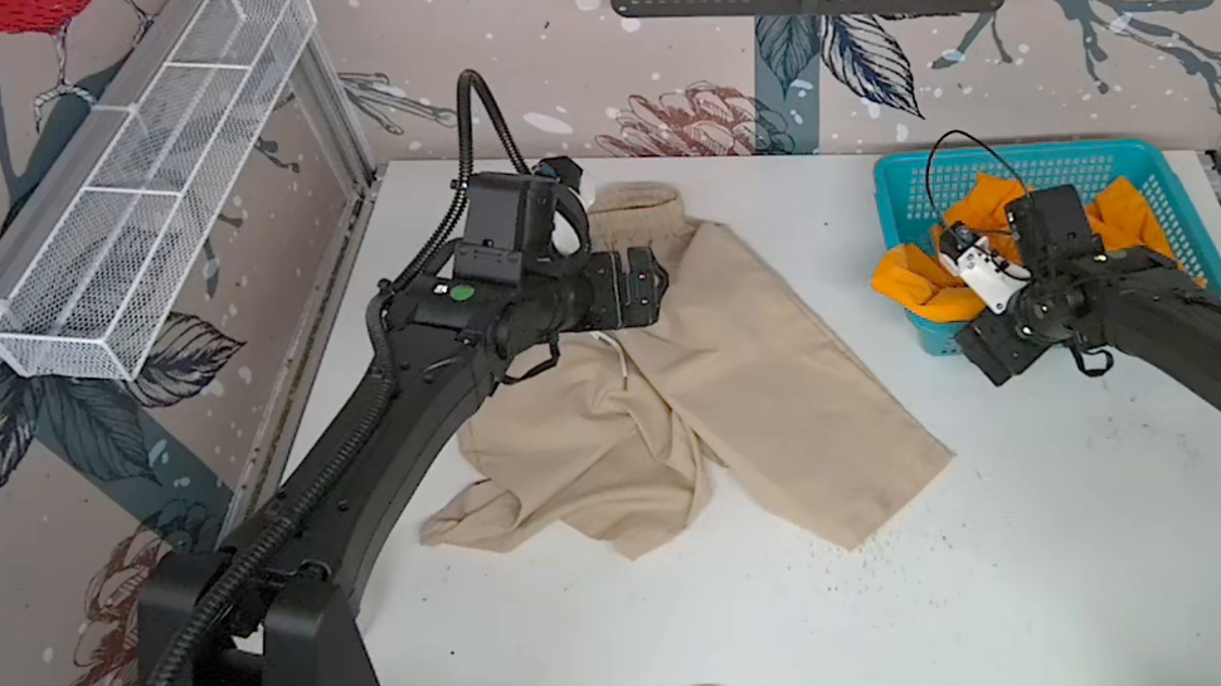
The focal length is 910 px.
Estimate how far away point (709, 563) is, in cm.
89.1
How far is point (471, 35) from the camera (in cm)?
111.3
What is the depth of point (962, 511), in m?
0.924
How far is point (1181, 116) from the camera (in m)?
1.224
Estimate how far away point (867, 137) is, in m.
1.241
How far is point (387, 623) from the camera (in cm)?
85.9
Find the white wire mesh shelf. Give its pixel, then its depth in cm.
(87, 298), 70.6 cm
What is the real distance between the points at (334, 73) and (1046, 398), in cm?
93.9
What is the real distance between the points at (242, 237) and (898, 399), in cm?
74.1
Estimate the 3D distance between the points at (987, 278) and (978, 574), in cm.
28.5
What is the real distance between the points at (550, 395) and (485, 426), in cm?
7.4
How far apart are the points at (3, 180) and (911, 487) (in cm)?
82.9
